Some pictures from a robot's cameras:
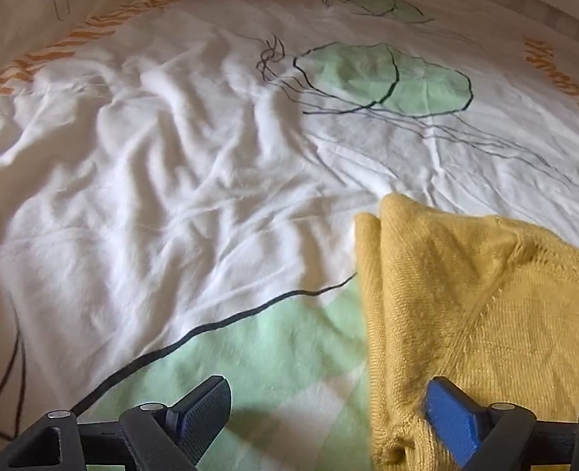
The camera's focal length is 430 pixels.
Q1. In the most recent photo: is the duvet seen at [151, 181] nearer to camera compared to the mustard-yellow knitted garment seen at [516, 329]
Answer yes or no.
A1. No

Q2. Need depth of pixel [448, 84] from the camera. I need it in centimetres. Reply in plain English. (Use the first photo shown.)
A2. Approximately 48.1 centimeters.

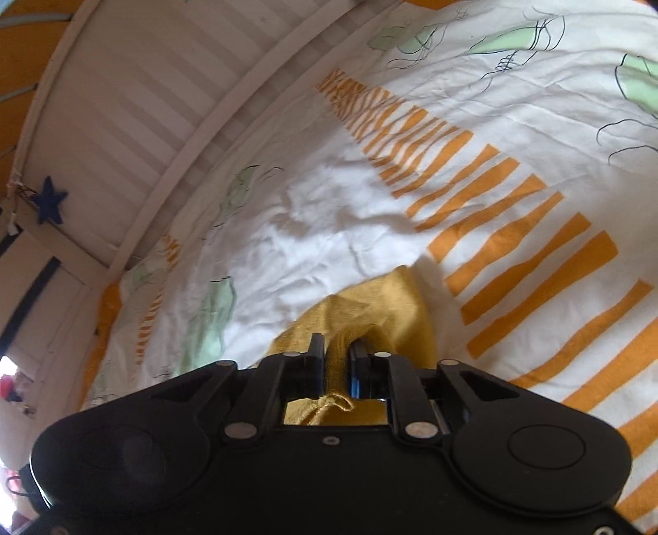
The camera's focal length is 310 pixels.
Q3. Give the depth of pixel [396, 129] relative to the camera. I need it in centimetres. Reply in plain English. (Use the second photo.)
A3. Pixel [396, 129] sits about 34.3 centimeters away.

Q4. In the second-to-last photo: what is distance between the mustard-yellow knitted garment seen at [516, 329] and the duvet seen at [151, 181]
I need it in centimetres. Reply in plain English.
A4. It comes to 21.2 centimeters.

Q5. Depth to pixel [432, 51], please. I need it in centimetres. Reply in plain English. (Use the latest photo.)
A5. 38.6 centimeters or so.

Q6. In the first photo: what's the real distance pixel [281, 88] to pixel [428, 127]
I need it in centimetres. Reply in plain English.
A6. Best guess: 14.7 centimeters.

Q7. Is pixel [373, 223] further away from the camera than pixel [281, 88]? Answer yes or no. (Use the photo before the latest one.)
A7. No

